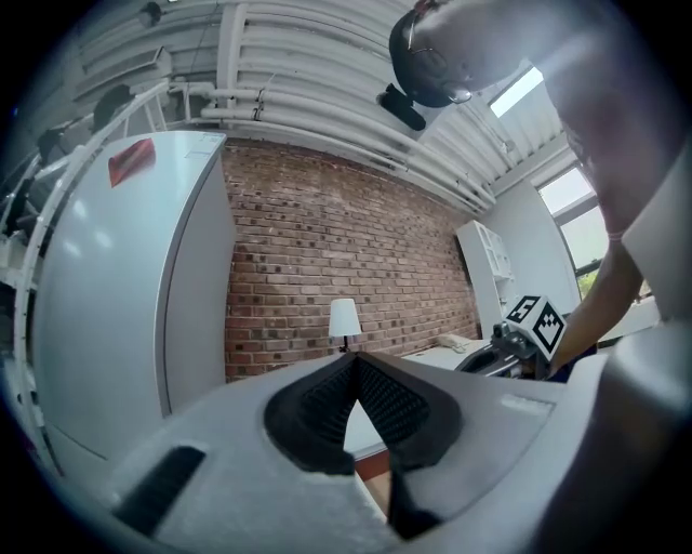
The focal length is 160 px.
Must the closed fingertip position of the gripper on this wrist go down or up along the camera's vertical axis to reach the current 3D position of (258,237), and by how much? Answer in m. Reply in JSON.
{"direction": "up", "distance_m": 0.274}

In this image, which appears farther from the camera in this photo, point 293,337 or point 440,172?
point 440,172

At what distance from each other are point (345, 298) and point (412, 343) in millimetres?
595

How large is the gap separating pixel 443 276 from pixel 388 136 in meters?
1.402

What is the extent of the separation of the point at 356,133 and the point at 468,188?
1.776 m

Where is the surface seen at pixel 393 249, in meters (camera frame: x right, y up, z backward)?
(0.353, 0.204, -1.271)

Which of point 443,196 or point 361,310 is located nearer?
point 361,310

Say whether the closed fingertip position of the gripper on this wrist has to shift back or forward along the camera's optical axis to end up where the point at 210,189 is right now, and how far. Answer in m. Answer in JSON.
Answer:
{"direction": "forward", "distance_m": 0.259}

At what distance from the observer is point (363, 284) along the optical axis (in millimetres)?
1065

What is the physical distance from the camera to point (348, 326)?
72.3 centimetres

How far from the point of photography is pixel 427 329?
45.97 inches

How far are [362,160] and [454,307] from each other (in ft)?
5.676

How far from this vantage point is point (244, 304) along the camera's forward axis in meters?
0.752

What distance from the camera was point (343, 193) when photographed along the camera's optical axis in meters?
1.254

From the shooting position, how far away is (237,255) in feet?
2.635

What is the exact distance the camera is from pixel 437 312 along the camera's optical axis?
1265mm

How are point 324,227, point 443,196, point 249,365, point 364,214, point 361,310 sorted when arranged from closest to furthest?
point 249,365 < point 361,310 < point 324,227 < point 364,214 < point 443,196

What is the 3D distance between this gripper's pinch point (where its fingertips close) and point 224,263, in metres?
0.759

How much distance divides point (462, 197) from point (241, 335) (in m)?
2.958

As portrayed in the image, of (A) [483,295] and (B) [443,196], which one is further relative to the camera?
(B) [443,196]

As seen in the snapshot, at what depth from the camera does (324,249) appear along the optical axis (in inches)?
40.62

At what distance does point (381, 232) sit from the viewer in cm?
127.7

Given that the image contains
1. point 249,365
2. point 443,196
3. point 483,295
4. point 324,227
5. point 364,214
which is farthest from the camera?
point 443,196

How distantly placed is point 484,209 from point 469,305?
190.7cm

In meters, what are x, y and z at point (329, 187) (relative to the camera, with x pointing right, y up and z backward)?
(-0.155, 0.698, -1.214)

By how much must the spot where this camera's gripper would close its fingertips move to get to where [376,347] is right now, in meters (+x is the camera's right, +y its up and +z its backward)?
(0.167, -0.401, -0.851)

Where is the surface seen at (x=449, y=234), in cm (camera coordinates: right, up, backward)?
(119.8, 48.6, -174.5)
